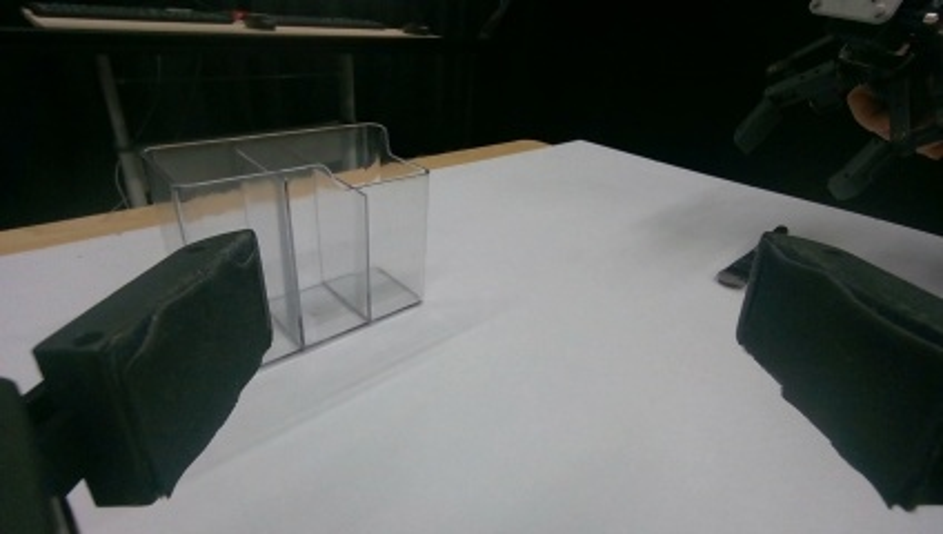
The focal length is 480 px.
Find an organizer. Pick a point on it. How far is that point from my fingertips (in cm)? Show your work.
Where the fingertips would meet: at (492, 246), depth: about 10.8 cm
Organizer: at (312, 185), depth: about 22.1 cm
Ahead = object depth - fingertip depth = 22.1 - 10.8 = 11.3 cm
Right of the fingertips: about -7.7 cm
Down from the fingertips: about -3.3 cm
Straight-line distance = sqrt(ahead^2 + right^2 + down^2) = sqrt(11.3^2 + (-7.7)^2 + (-3.3)^2) = 14.1 cm
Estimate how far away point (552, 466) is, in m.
0.204
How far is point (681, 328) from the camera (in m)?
0.307
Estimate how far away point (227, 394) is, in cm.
7.5
